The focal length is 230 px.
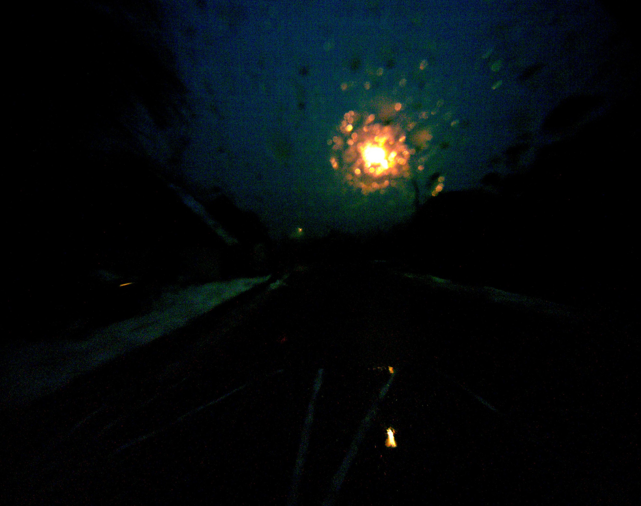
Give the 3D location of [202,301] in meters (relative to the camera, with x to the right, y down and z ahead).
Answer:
(-3.95, 1.52, 7.43)

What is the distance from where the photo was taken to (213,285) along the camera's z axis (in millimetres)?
12859

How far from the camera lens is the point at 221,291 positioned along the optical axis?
9.78 m

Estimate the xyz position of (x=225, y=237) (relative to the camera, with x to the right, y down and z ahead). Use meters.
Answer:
(-6.79, -1.29, 15.93)

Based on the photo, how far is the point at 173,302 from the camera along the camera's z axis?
7.88 meters

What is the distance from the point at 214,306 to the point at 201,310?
0.62 metres

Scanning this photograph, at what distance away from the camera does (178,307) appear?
664 centimetres

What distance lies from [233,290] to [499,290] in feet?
34.4

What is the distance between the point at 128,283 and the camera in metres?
5.13

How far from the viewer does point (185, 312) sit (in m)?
6.07

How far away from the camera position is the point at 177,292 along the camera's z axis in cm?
1071

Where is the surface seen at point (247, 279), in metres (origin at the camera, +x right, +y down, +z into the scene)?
(-5.54, 1.76, 16.85)

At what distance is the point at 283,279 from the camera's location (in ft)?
50.3

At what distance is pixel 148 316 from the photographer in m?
5.51

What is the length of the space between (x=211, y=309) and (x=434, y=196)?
38.7m
